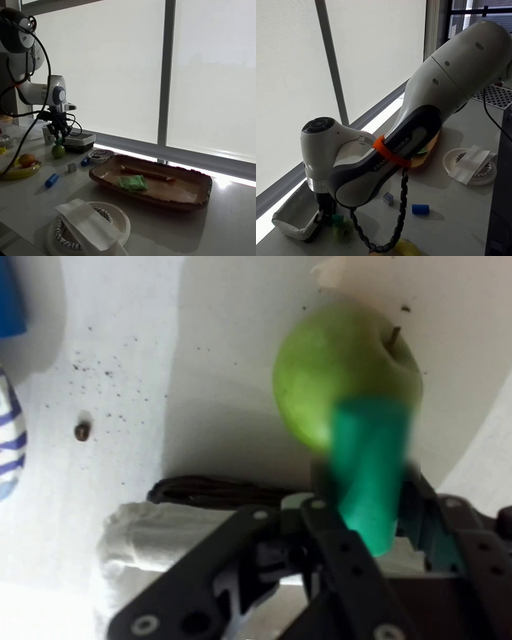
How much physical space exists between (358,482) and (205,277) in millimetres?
132

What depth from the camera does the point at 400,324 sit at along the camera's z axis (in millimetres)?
210

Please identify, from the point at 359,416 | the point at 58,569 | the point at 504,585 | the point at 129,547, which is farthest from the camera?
the point at 58,569

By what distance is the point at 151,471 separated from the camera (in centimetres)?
25.7

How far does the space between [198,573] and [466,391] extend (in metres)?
0.203

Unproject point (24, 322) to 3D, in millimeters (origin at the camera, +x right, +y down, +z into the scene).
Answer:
(-115, -63, 206)

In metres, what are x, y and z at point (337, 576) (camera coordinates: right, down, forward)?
(0.018, 0.029, 0.086)

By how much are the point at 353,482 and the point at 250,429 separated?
108 mm

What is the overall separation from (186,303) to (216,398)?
54mm

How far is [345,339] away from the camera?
16.6 cm

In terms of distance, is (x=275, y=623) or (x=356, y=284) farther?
(x=275, y=623)

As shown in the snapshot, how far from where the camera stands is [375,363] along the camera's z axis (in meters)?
0.161

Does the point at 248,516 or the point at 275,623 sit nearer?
the point at 248,516

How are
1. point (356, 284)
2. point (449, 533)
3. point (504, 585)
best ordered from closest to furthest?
point (504, 585), point (449, 533), point (356, 284)

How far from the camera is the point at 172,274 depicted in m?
0.202

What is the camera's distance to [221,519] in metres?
0.185

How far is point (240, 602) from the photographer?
0.110 meters

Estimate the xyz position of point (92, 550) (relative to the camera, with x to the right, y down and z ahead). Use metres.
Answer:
(-0.115, 0.073, 0.288)

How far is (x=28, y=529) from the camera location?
28.1 centimetres

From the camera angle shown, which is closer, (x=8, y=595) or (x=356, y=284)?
(x=356, y=284)

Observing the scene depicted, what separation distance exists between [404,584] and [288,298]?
161 millimetres

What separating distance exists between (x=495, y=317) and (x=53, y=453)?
271mm

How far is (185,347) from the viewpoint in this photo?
21.9cm
